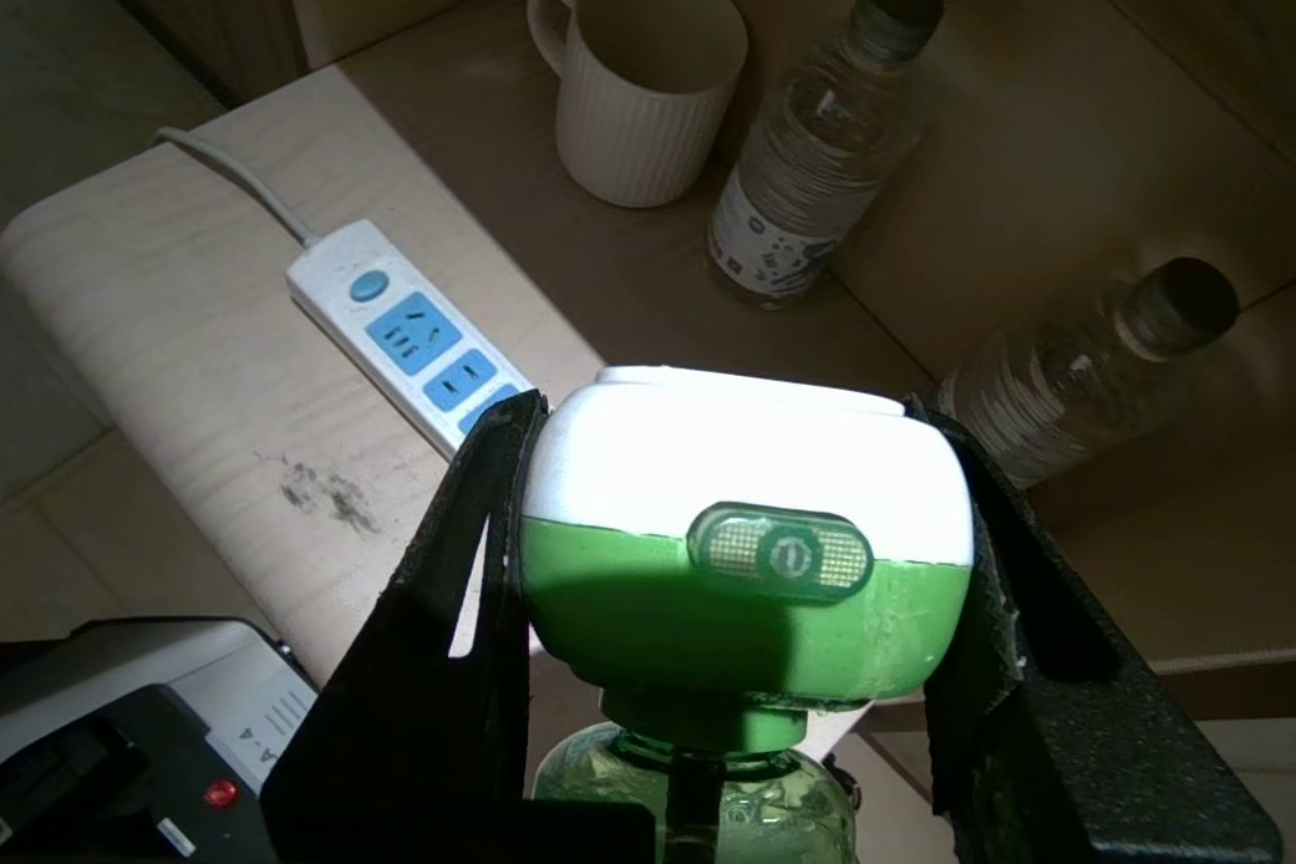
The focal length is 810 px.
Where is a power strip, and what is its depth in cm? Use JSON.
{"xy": [400, 329], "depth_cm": 39.1}
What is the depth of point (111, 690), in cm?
77.4
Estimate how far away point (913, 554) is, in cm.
7.7
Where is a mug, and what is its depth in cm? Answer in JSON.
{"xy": [636, 92], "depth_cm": 39.3}
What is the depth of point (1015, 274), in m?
0.381
